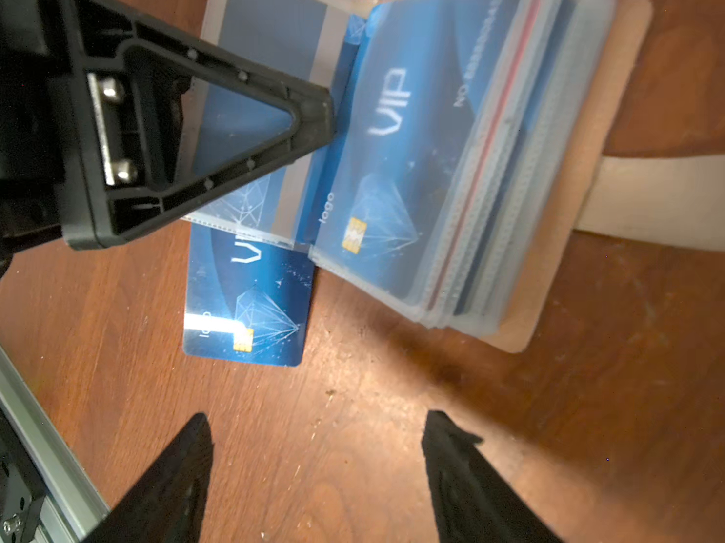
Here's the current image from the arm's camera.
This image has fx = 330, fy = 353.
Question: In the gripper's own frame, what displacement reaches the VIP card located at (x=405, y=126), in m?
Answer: The hand-frame displacement from the fingertips to the VIP card located at (x=405, y=126) is 0.025 m to the right, 0.073 m up and 0.043 m forward.

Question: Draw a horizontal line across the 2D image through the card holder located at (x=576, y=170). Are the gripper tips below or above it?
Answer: In the 2D image, the gripper tips are below the card holder located at (x=576, y=170).

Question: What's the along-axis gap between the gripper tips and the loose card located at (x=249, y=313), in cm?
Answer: 5.7 cm in the pointing direction.

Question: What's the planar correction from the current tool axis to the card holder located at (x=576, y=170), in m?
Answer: You'd move 0.078 m to the right and 0.062 m up.

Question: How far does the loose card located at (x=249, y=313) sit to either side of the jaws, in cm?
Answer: It's 3.3 cm to the left.

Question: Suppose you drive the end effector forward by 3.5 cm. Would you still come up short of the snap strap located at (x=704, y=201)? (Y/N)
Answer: N

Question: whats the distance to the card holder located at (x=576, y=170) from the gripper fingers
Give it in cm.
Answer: 10.7 cm.

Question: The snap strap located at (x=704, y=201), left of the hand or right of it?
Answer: Right, I think.

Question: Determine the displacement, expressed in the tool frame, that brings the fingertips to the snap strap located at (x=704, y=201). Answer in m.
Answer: The hand-frame displacement from the fingertips to the snap strap located at (x=704, y=201) is 0.104 m to the right, 0.058 m up and 0.023 m forward.

